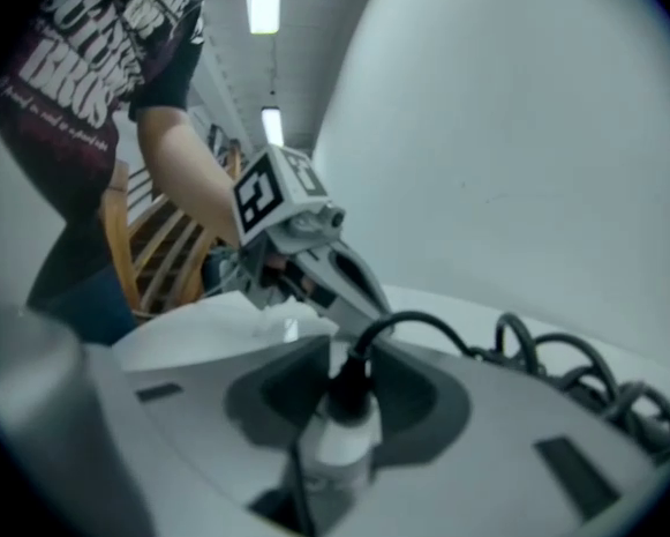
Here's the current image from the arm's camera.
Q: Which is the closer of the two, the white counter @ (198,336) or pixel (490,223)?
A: The white counter @ (198,336)
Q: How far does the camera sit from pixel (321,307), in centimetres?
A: 14.6 centimetres
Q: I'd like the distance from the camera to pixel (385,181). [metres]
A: 0.578 metres
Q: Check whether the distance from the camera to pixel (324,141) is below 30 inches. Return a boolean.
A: False
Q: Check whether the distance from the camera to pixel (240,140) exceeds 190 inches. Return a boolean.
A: False
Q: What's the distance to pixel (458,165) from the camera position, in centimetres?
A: 28.1 centimetres
